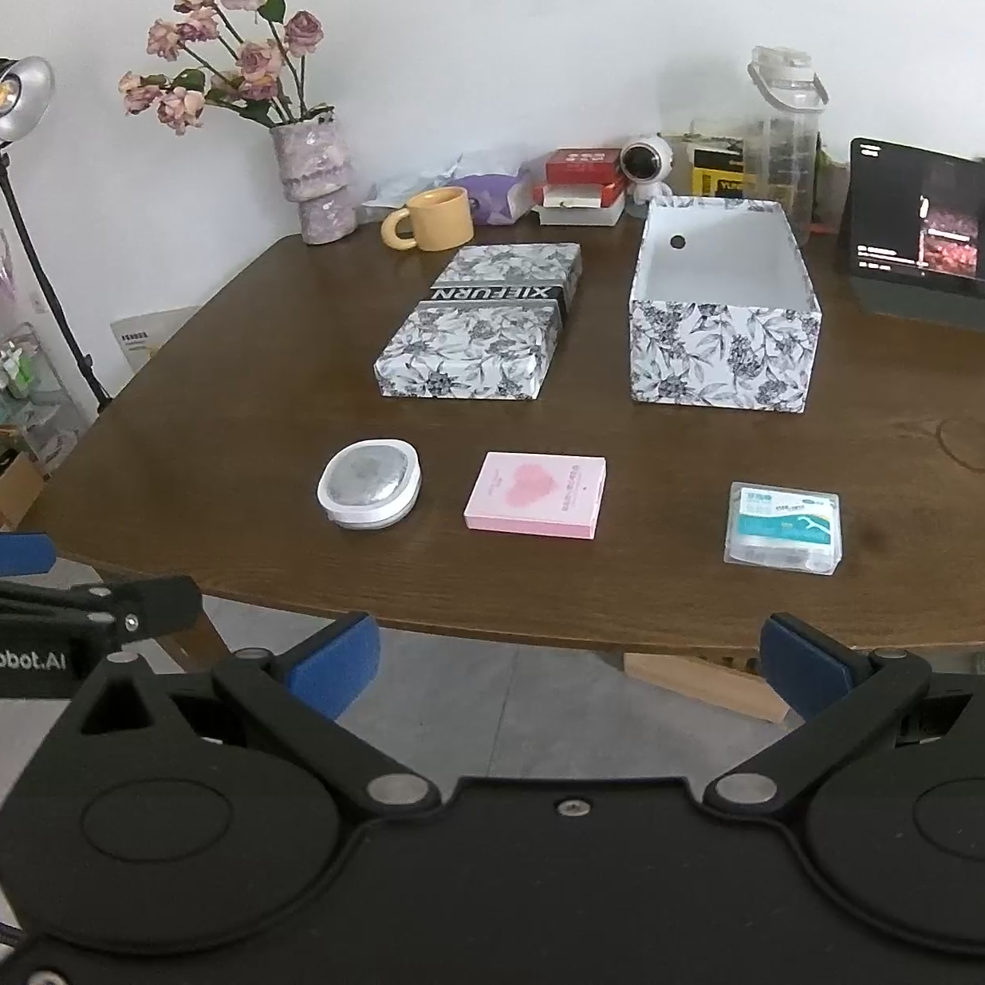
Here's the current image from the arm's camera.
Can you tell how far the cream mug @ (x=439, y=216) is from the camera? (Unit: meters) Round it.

0.77 m

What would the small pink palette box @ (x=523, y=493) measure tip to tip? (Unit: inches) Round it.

4 in

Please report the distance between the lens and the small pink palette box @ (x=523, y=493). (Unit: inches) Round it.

16 in

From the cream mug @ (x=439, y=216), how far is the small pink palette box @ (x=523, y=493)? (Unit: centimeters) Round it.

54 cm

